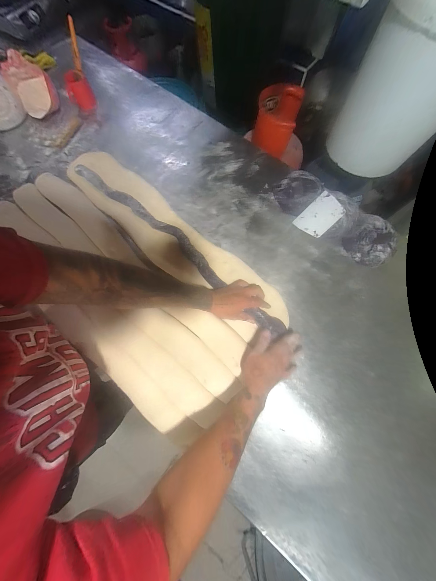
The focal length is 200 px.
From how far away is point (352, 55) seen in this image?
0.887 meters

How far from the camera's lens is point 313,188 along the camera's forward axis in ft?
2.035

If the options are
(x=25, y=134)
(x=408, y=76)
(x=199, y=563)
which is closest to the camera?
(x=408, y=76)

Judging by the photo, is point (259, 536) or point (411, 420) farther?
point (259, 536)

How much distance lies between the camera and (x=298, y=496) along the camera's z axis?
455mm

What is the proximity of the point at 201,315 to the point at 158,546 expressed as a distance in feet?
1.252

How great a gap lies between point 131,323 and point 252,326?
1.124 ft

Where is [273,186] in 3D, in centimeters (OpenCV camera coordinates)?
(18.0, -33.8, 64.2)

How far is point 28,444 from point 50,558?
9.9 cm

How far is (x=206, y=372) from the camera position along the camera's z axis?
0.486 metres

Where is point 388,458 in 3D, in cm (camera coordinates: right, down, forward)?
(39.9, 39.3, 46.1)

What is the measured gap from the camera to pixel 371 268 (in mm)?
576

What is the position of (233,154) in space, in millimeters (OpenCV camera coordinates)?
(54, -475, 688)

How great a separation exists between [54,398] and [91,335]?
270mm

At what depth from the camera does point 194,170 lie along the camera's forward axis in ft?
2.246

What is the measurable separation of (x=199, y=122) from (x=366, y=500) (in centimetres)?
122.6

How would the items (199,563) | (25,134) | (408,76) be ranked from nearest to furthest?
(408,76) → (25,134) → (199,563)

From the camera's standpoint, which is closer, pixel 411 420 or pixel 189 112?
pixel 411 420

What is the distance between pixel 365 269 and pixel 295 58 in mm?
1327

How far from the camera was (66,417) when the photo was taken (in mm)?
260

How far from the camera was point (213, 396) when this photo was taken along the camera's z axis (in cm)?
47.4

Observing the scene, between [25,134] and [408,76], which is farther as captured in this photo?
[25,134]

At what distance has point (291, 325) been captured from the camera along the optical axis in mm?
544
